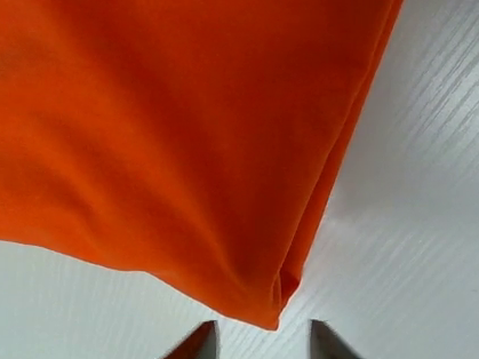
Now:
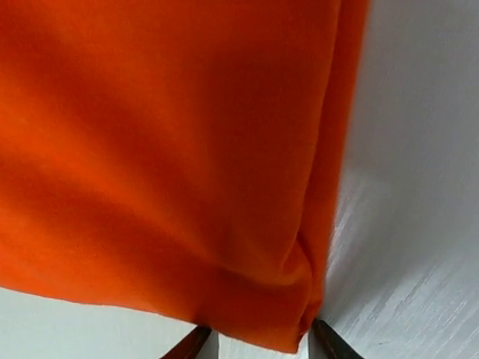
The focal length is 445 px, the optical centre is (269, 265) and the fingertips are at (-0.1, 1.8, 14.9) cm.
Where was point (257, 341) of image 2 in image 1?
[240, 316]
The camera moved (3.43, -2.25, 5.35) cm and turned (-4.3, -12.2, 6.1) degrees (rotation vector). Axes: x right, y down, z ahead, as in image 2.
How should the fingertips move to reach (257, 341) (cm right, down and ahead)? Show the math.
In image 1: (240, 316)
Lens distortion: small
Without the rotation = (240, 316) rotated by (4.3, 12.2, -6.1) degrees = (339, 280)
Shift in x = 339 - 257 = 82 px
Pixels from centre = 339 - 269 = 70 px
Depth = (focal length * move right - pixels from centre * move ahead) / shift = (445 * 3.43 - 70 * 5.35) / 82 = (1526.35 - 374.5) / 82 = 1151.85 / 82 = 14.0 cm
Right of the camera = (x - centre x) * depth / focal length = (257 - 269) * 14.0 / 445 = -0.4 cm
Down from the camera = (y - centre y) * depth / focal length = (341 - 265) * 14.0 / 445 = 2.4 cm
From the fingertips = (right, down, depth) - fingertips = (-0.4, 2.4, 14.0) - (-0.1, 1.8, 14.9) = (-0.3, 0.6, -0.9) cm
Would the fingertips close on that exact spot? yes
